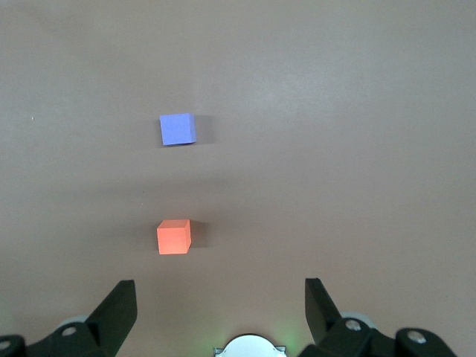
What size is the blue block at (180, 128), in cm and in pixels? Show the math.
Physical size ≈ 6.9 cm
Edges: (161, 130), (195, 127)
Size in pixels = √((195 - 161)² + (130 - 127)²) = 34 px
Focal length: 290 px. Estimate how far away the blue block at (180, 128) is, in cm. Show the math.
Depth = focal length · physical size / size in pixels = 290 · 6.9 / 34 = 58.9 cm
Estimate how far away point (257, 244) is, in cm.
69.5
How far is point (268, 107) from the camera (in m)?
0.633
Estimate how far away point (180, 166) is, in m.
0.663
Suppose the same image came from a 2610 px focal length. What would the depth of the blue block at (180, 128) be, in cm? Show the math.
Depth = focal length · physical size / size in pixels = 2610 · 6.9 / 34 = 529.7 cm
